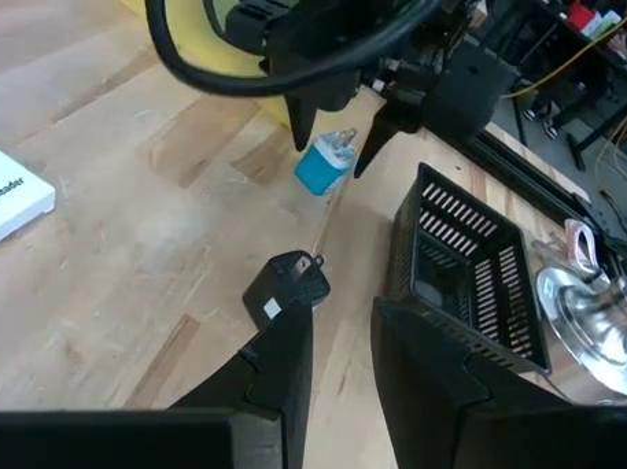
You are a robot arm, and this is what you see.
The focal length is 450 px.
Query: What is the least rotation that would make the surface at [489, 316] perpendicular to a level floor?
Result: Approx. 10°
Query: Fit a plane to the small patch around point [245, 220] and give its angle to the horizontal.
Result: Approx. 0°
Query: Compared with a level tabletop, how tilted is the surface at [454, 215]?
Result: Approx. 78°
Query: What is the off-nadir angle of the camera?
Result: Approx. 50°
